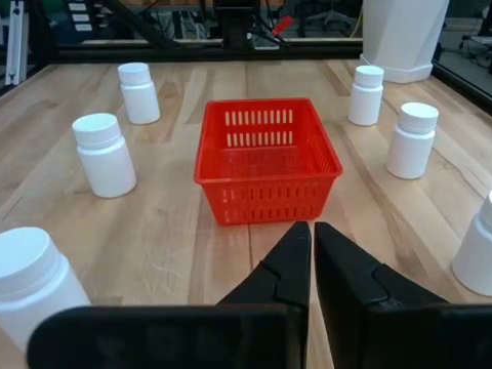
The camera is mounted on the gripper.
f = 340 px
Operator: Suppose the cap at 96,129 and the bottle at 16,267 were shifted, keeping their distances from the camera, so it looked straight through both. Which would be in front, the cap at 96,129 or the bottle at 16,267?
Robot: The bottle
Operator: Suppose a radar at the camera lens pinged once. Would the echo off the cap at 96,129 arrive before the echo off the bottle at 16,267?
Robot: No
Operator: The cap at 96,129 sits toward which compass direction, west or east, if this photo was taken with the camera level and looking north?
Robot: West
